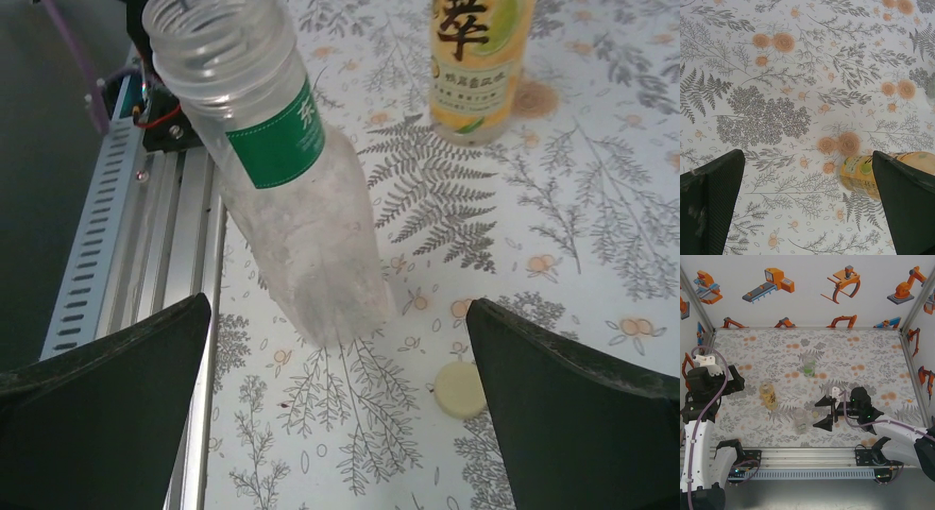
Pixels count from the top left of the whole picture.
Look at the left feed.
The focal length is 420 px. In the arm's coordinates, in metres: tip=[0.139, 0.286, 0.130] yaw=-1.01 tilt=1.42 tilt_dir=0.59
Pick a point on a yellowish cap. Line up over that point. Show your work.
Yellowish cap: at (460, 389)
Spot straight below the gripper: (370, 388)
Offset right in the image ≈ 0.052 m
Offset up in the image ≈ -0.003 m
Image right, in the arm's axes = (cos(yaw), sin(yaw)) = (cos(-1.01), sin(-1.01)) = (0.532, -0.847)
Image up, in the arm's axes = (-sin(yaw), cos(yaw)) = (0.847, 0.532)
Move = offset right × image right + offset up × image up = 0.052 × (0.532, -0.847) + (-0.003) × (0.847, 0.532) = (0.025, -0.046) m
New position = tip + move = (0.139, 0.286) + (0.025, -0.046) = (0.164, 0.240) m
Distance to move = √(0.025² + (-0.046)²) = 0.052 m
Already lined up (within 0.02 m)? 0.052 ≥ 0.02, so no
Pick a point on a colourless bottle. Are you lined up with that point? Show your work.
Colourless bottle: at (297, 213)
Spot straight below the gripper: (370, 388)
Offset right in the image ≈ -0.014 m
Offset up in the image ≈ 0.036 m
Image right, in the arm's axes = (cos(yaw), sin(yaw)) = (cos(-1.01), sin(-1.01)) = (0.532, -0.847)
Image up, in the arm's axes = (-sin(yaw), cos(yaw)) = (0.847, 0.532)
Move = offset right × image right + offset up × image up = -0.014 × (0.532, -0.847) + 0.036 × (0.847, 0.532) = (0.023, 0.031) m
New position = tip + move = (0.139, 0.286) + (0.023, 0.031) = (0.162, 0.317) m
Distance to move = √(0.023² + 0.031²) = 0.039 m
Lined up (within 0.02 m)? 0.039 ≥ 0.02, so no
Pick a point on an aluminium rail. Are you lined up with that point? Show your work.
Aluminium rail: at (138, 266)
Spot straight below the gripper: (370, 388)
Offset right in the image ≈ -0.178 m
Offset up in the image ≈ 0.099 m
Image right, in the arm's axes = (cos(yaw), sin(yaw)) = (cos(-1.01), sin(-1.01)) = (0.532, -0.847)
Image up, in the arm's axes = (-sin(yaw), cos(yaw)) = (0.847, 0.532)
Move = offset right × image right + offset up × image up = -0.178 × (0.532, -0.847) + 0.099 × (0.847, 0.532) = (-0.011, 0.203) m
New position = tip + move = (0.139, 0.286) + (-0.011, 0.203) = (0.128, 0.489) m
Distance to move = √((-0.011)² + 0.203²) = 0.203 m
Lined up (within 0.02 m)? 0.203 ≥ 0.02, so no
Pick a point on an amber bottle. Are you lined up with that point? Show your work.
Amber bottle: at (475, 64)
Spot straight below the gripper: (370, 388)
Offset right in the image ≈ 0.080 m
Offset up in the image ≈ 0.179 m
Image right, in the arm's axes = (cos(yaw), sin(yaw)) = (cos(-1.01), sin(-1.01)) = (0.532, -0.847)
Image up, in the arm's axes = (-sin(yaw), cos(yaw)) = (0.847, 0.532)
Move = offset right × image right + offset up × image up = 0.080 × (0.532, -0.847) + 0.179 × (0.847, 0.532) = (0.194, 0.027) m
New position = tip + move = (0.139, 0.286) + (0.194, 0.027) = (0.333, 0.313) m
Distance to move = √(0.194² + 0.027²) = 0.196 m
Lined up (within 0.02 m)? 0.196 ≥ 0.02, so no
